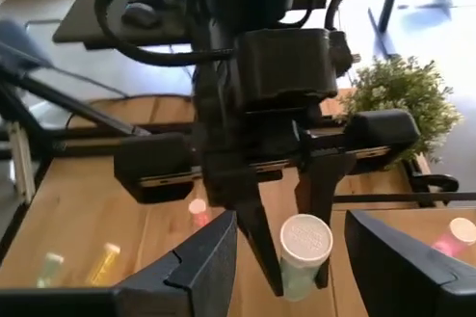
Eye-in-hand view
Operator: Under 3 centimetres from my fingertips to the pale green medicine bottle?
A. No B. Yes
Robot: A
